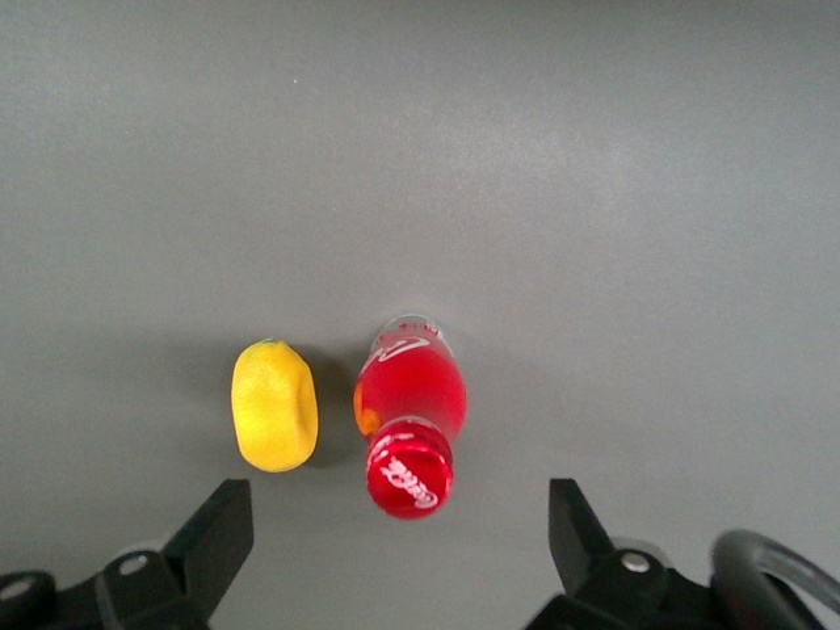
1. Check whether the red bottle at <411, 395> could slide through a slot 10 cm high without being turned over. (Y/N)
N.
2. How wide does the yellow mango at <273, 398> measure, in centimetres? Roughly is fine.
5 cm.
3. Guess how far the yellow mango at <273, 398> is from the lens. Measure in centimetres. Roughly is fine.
28 cm.
